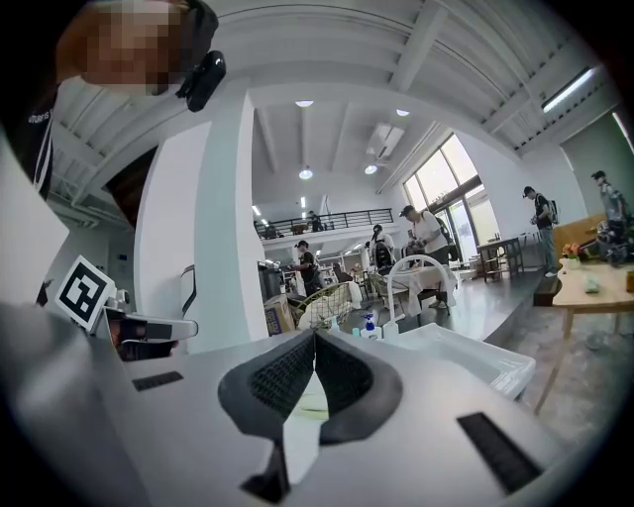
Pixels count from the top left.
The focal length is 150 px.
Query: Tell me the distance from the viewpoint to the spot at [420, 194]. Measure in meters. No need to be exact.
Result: 4.92 m
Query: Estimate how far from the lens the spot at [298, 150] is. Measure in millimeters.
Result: 5070 mm
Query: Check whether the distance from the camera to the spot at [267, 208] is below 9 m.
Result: Yes
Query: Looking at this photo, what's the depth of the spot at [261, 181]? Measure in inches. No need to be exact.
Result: 229 in
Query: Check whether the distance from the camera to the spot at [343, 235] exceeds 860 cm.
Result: No
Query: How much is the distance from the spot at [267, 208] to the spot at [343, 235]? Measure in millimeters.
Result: 3402 mm
